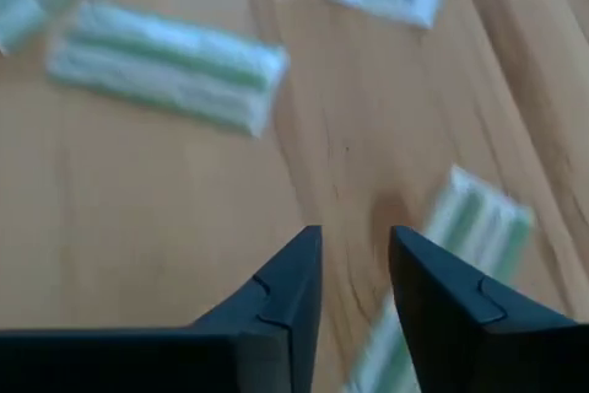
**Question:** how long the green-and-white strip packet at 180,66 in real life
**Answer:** Maybe 8.9 centimeters.

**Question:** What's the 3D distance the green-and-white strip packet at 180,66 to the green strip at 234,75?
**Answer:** Looks like 2.2 centimeters.

